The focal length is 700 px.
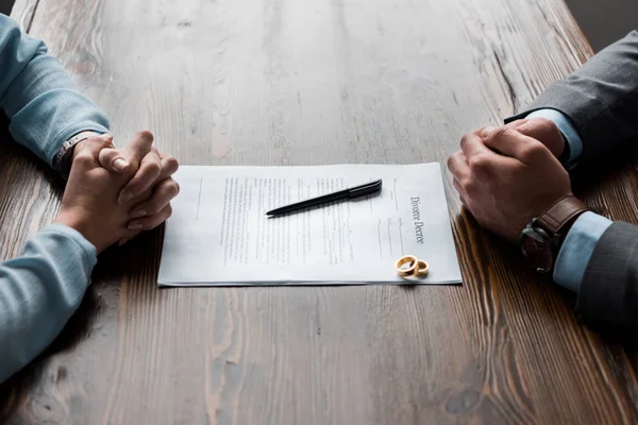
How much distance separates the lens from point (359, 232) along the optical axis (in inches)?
36.5

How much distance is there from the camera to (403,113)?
113 centimetres

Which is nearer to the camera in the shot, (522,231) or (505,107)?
(522,231)

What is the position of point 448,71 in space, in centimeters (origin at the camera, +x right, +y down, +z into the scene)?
(23, -25, 122)

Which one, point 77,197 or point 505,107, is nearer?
point 77,197

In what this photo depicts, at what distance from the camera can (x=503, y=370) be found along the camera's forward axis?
0.77 metres

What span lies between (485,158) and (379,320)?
29 cm

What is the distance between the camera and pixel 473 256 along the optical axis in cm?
91

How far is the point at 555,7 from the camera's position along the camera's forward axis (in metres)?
1.38

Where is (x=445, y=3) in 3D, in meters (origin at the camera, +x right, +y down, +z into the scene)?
(0.25, -0.42, 1.40)

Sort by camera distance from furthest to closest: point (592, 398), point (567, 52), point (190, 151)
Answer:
point (567, 52)
point (190, 151)
point (592, 398)

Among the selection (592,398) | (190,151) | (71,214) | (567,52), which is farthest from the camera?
(567,52)

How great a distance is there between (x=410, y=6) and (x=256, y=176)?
0.59 meters

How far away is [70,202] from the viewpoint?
90cm

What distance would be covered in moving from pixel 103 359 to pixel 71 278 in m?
0.11

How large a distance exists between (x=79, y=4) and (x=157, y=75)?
307 millimetres

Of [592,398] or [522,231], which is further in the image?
[522,231]

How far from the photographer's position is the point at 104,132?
1.04 meters

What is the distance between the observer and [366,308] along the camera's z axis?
2.72 feet

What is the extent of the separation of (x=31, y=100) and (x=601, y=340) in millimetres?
877

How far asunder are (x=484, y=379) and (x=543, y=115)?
483 millimetres

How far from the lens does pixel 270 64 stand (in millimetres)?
1232

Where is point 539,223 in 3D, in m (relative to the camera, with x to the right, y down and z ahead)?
(0.29, 0.01, 0.90)
